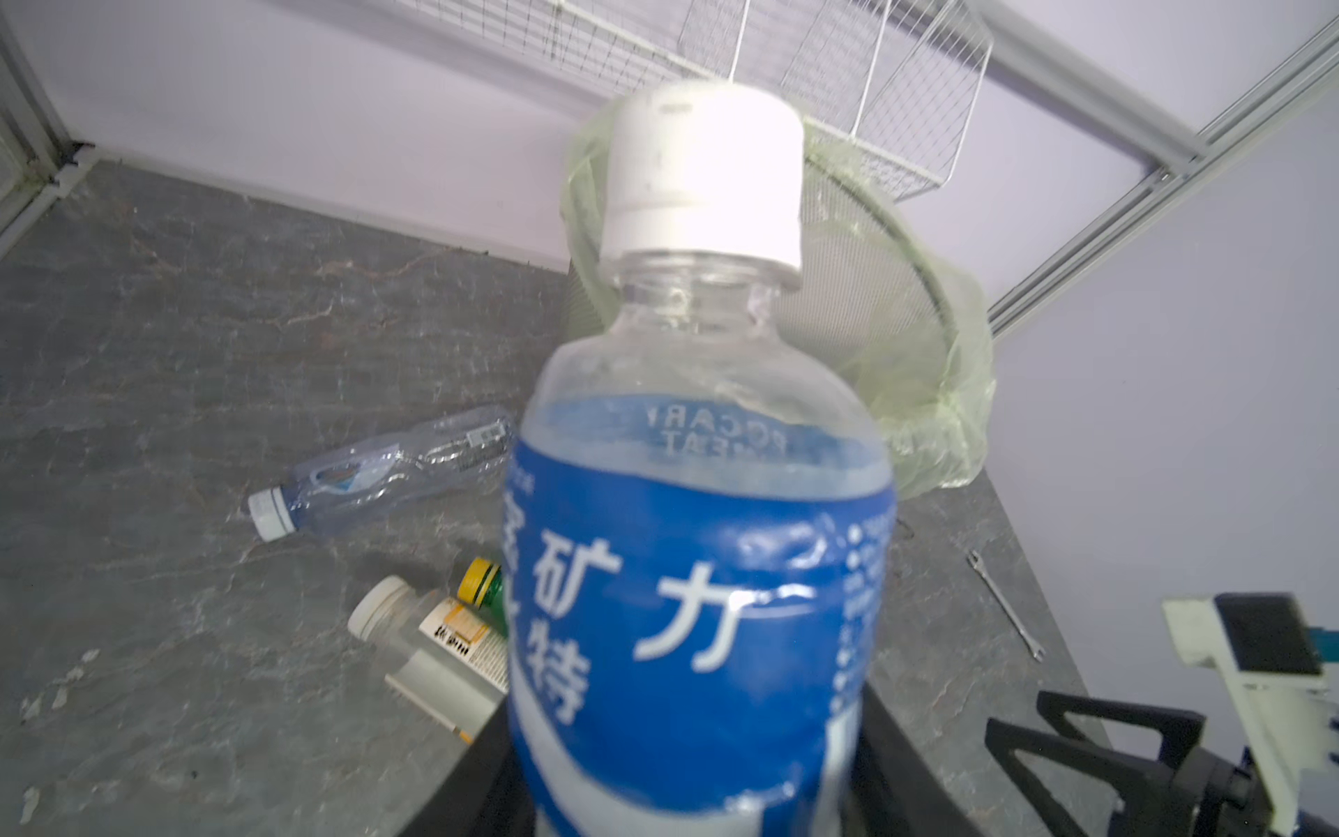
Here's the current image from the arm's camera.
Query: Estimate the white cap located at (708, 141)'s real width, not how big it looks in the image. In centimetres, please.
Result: Roughly 3.0 centimetres.
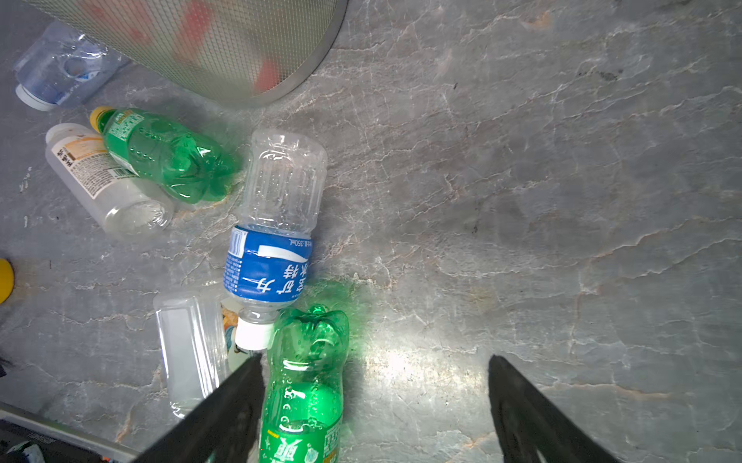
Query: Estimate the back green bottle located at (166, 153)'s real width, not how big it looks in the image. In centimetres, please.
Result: Roughly 5.4 centimetres.
